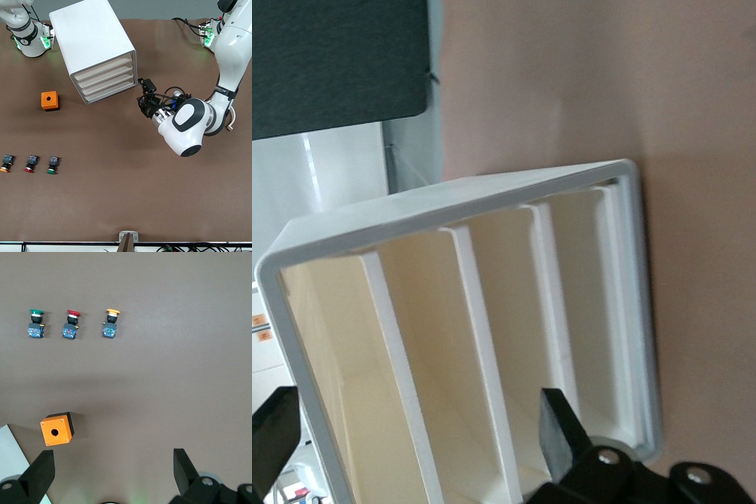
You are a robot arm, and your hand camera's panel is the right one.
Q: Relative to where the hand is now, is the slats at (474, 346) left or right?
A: right
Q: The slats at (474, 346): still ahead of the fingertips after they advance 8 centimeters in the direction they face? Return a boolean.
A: true
